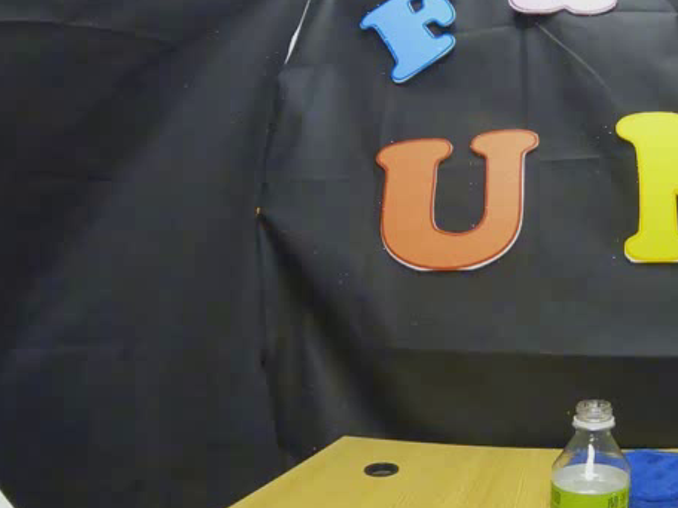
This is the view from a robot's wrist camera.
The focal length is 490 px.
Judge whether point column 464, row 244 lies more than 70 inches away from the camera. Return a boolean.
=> False
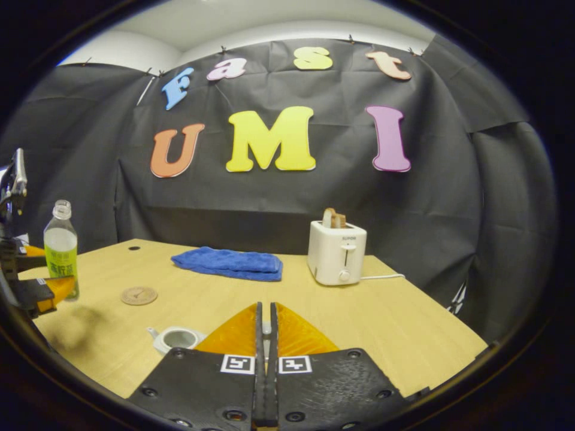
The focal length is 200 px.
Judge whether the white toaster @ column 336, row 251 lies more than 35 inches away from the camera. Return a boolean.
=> False
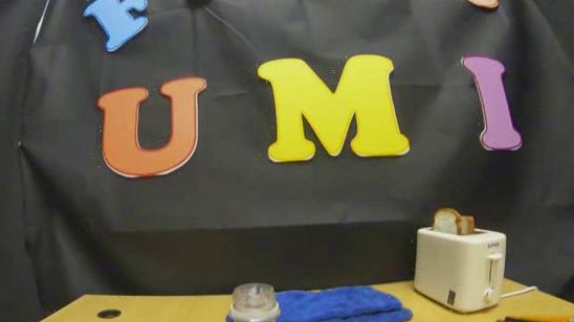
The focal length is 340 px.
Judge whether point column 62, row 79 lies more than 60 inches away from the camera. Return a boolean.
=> False
